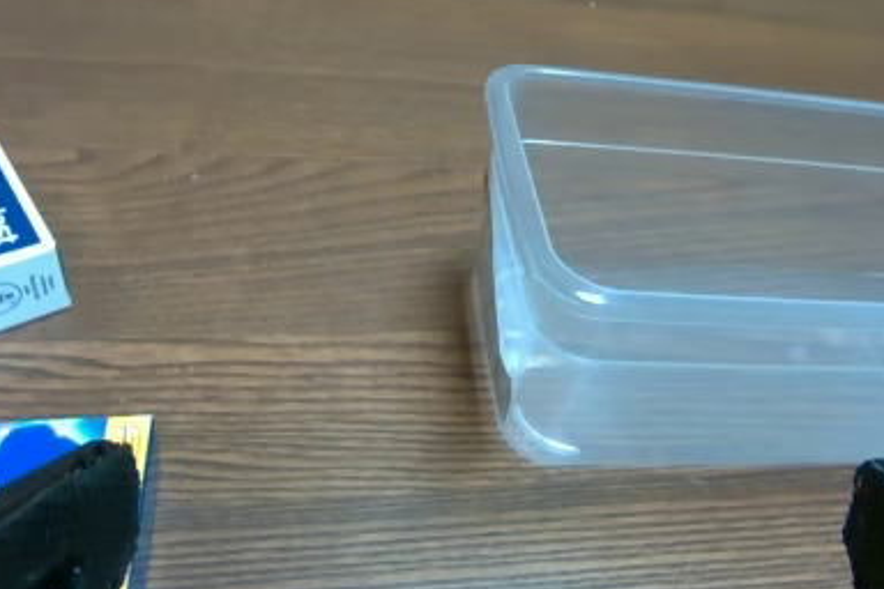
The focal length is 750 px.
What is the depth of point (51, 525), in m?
0.078
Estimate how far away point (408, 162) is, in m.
0.404
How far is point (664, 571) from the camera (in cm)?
25.3
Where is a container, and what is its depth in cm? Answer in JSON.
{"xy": [802, 279], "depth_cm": 39.1}
